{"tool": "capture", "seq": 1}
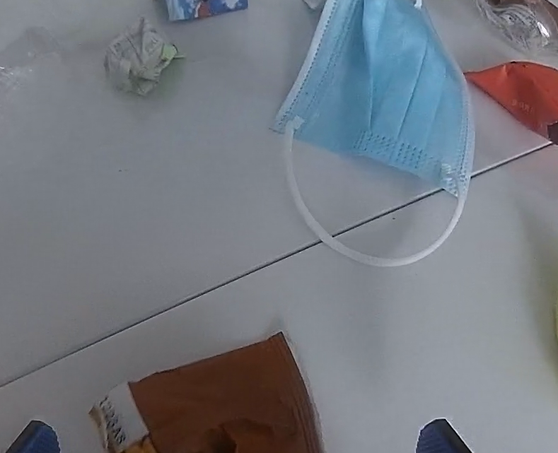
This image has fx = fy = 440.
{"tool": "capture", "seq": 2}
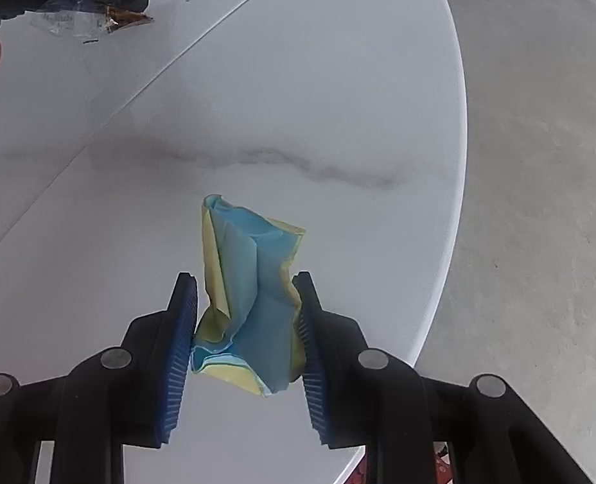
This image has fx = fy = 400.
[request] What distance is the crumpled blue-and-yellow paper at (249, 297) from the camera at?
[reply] about 11.7 cm
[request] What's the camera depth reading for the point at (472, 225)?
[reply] about 94.5 cm
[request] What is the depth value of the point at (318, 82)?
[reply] about 21.9 cm
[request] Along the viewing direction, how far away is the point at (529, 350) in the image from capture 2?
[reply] about 85.2 cm
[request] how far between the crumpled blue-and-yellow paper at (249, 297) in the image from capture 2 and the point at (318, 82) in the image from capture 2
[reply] about 15.2 cm
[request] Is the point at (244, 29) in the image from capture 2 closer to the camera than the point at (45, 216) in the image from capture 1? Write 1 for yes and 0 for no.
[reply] 0
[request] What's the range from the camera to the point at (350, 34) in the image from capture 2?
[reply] about 22.7 cm
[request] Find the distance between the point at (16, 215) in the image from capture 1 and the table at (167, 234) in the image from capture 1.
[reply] about 7.3 cm
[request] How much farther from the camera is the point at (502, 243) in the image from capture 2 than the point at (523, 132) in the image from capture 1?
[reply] 73.3 cm
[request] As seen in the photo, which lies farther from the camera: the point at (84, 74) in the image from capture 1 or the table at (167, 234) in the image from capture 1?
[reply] the point at (84, 74) in the image from capture 1
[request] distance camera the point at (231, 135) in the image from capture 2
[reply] about 21.3 cm
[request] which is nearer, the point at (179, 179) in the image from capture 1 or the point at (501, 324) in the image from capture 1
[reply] the point at (501, 324) in the image from capture 1
